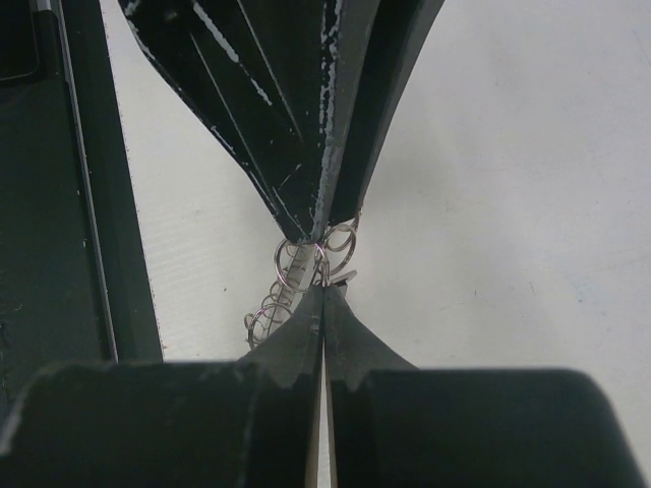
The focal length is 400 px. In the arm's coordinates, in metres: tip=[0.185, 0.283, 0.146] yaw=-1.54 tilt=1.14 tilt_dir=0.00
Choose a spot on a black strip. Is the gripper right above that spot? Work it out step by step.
Black strip: pixel (123, 256)
Where the gripper would land: (315, 322)
Error right in the image ≈ -0.138 m
Error up in the image ≈ 0.046 m
Image right, in the arm's axes = (cos(yaw), sin(yaw)) = (cos(-1.54), sin(-1.54)) = (0.031, -1.000)
Image up, in the arm's axes = (-sin(yaw), cos(yaw)) = (1.000, 0.031)
Move = error right × image right + error up × image up = -0.138 × (0.031, -1.000) + 0.046 × (1.000, 0.031) = (0.042, 0.139) m
Target = tip + move = (0.185, 0.283) + (0.042, 0.139) = (0.227, 0.422) m
Length of the move = √(0.042² + 0.139²) = 0.145 m
Lined up (within 0.02 m)? 0.145 ≥ 0.02, so no
